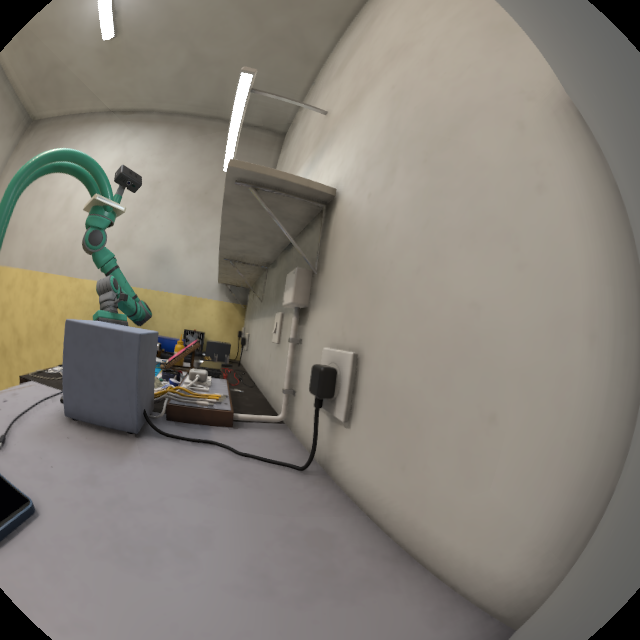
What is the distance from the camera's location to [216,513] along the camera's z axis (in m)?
0.17

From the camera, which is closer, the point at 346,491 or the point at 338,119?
the point at 346,491

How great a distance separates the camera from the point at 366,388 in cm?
26.0

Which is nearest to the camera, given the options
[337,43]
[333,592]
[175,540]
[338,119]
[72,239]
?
[333,592]

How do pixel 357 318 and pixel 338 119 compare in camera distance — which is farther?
pixel 338 119

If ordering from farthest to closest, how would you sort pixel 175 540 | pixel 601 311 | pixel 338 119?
pixel 338 119 → pixel 175 540 → pixel 601 311

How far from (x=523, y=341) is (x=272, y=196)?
0.46m

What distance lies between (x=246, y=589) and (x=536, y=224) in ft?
1.00

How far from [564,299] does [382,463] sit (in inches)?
8.07

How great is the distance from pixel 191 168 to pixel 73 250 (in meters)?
0.98

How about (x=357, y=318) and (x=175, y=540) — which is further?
(x=357, y=318)

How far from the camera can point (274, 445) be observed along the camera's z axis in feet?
1.21

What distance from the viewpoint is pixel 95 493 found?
12.8cm

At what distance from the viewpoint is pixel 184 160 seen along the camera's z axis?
1.32 metres

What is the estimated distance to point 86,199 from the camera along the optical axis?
1035 millimetres

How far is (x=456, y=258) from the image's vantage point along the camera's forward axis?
173mm

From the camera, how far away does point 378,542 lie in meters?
0.16

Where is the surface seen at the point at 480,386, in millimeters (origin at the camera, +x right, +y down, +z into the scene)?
(106, 44, 139)

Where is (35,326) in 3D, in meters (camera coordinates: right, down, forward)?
(-1.875, 0.043, 0.881)

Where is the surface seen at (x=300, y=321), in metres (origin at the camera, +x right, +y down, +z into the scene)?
(-0.039, 0.003, 0.496)

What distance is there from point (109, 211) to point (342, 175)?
1.08 metres

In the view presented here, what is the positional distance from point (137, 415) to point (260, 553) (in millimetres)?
261

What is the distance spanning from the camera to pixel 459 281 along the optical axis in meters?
0.17
